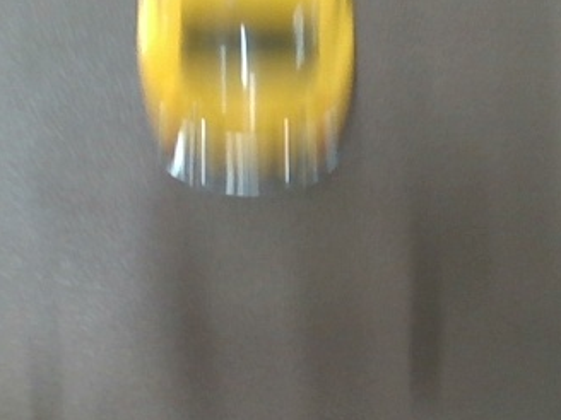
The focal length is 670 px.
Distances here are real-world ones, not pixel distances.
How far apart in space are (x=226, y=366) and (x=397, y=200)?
0.058m

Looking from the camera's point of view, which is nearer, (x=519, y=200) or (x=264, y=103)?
(x=264, y=103)

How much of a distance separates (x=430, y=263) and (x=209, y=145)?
62 millimetres

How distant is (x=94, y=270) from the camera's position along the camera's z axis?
6.18 inches

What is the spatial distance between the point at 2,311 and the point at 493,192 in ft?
0.403

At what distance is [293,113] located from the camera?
0.145m

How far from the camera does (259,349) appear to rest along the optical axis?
0.529ft

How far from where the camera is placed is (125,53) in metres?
0.157

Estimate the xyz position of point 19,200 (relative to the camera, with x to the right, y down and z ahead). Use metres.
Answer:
(-0.061, -0.002, 0.155)

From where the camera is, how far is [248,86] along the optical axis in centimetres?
14.0

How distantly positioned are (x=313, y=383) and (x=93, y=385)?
0.054 metres

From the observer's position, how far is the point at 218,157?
0.149 m

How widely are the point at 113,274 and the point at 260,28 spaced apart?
0.067 meters

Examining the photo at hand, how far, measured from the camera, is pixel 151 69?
0.473ft

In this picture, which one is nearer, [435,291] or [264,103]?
[264,103]

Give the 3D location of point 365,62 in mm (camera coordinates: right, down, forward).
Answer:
(20, -36, 162)

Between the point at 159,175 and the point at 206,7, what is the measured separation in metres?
0.042

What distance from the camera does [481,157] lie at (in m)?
0.166

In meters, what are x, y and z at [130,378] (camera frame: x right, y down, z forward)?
(-0.036, 0.041, 0.158)

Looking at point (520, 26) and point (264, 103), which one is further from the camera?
point (520, 26)

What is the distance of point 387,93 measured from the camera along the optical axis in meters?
0.163
